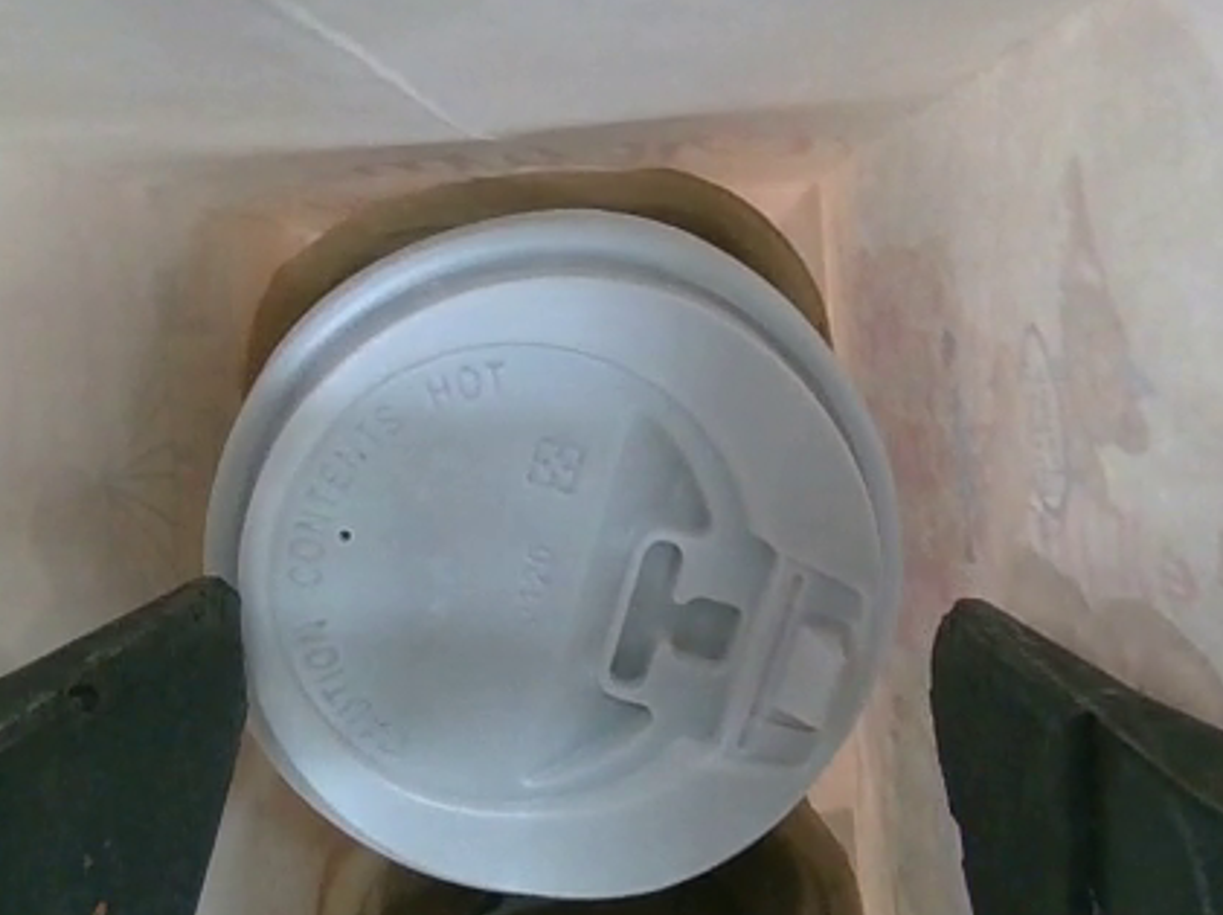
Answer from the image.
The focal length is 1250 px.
How wide do my fingers need to spread to hold the white lid near (x=550, y=541)? (in millimeters) No need to be exact. Answer: Roughly 76mm
How far is the white lid near (x=550, y=541) from me, looking through this camera? (in millimeters) No need to be exact. Answer: Roughly 144mm
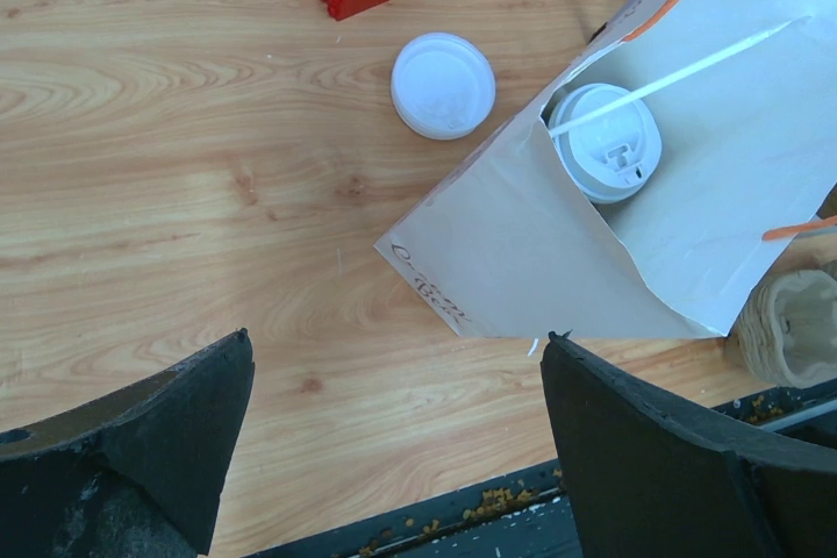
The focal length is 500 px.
How far is the white lid near (x=442, y=87) from me, looking through this camera? (in millimeters) No need to be exact. Answer: Roughly 443mm
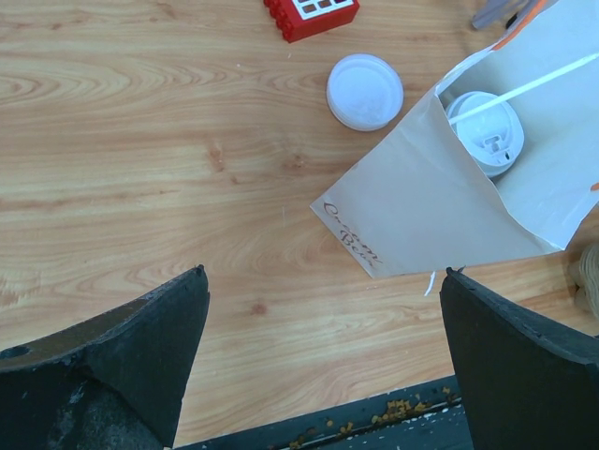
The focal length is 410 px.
How far is the white lid near (x=363, y=84) from me, looking through this camera? (in millimeters) No need to be exact. Answer: Roughly 486mm
